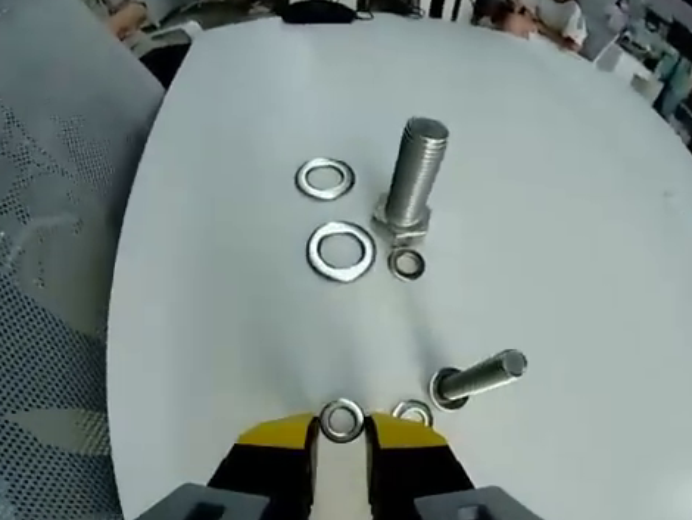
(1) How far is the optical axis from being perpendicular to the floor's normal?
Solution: About 60 degrees.
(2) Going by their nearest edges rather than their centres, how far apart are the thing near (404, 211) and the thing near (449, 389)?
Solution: About 7cm.
